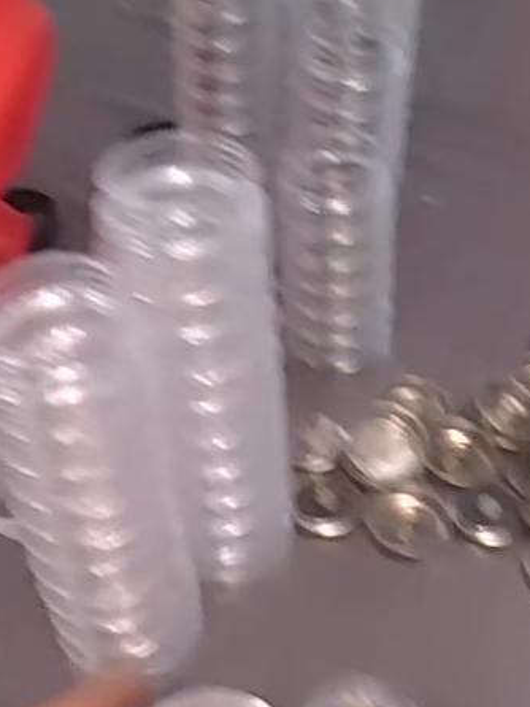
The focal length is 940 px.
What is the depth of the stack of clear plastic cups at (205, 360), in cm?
42.1
